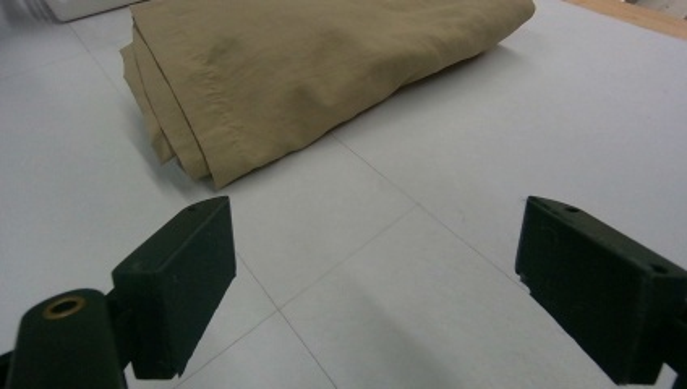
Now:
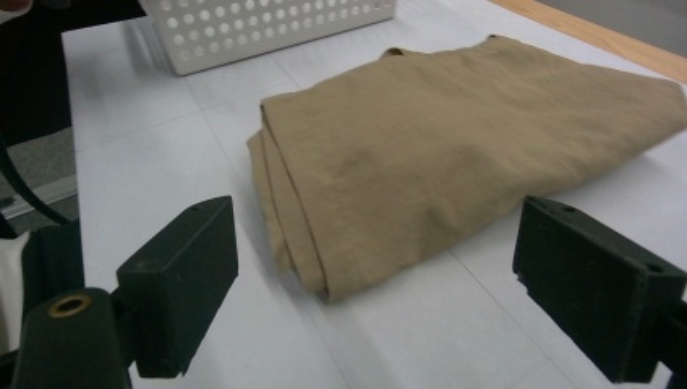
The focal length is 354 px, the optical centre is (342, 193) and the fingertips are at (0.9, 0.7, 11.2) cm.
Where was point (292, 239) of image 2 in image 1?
[167, 124]
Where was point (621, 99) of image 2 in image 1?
out of view
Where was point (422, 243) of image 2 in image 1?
[299, 123]
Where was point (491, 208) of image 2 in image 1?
[361, 84]
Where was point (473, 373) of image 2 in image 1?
[353, 224]
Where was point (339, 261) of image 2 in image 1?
[218, 142]
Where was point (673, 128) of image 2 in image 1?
[518, 12]
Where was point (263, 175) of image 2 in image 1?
[135, 74]
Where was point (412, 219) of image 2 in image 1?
[285, 98]
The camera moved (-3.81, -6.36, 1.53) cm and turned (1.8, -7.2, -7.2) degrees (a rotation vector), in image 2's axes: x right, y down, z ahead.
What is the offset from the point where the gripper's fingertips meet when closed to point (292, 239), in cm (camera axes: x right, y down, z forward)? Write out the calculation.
Match in image 1: (167, 124)
Lens distortion: small
Without the rotation = (167, 124) rotated by (-1.8, 7.2, 7.2) degrees = (229, 121)
Disparity in y = 121 - 239 = -118 px
Pixels from centre = 121 - 193 = -72 px
Depth = (focal length * move down - pixels from centre * move ahead) / disparity = (354 * (-6.36) - (-72) * 1.53) / (-118) = (-2251.44 - (-110.16)) / (-118) = -2141.28 / (-118) = 18.1 cm
Right of the camera = (x - centre x) * depth / focal length = (292 - 342) * 18.1 / 354 = -2.6 cm
Down from the camera = (y - centre y) * depth / focal length = (239 - 193) * 18.1 / 354 = 2.4 cm
From the fingertips = (right, down, depth) - fingertips = (-2.6, 2.4, 18.1) - (0.9, 0.7, 11.2) = (-3.5, 1.7, 6.9) cm
Is that point where the fingertips would close? no
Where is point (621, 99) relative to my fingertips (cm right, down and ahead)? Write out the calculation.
Match in image 1: out of view, so can't triangulate
Depth ≈ 23.4 cm
Right of the camera ≈ 18.7 cm
Down from the camera ≈ -6.3 cm
From the fingertips = (right, down, depth) - fingertips = (18.7, -6.3, 23.4) - (0.9, 0.7, 11.2) = (17.8, -7.0, 12.2) cm
Is that point where the fingertips would close? no
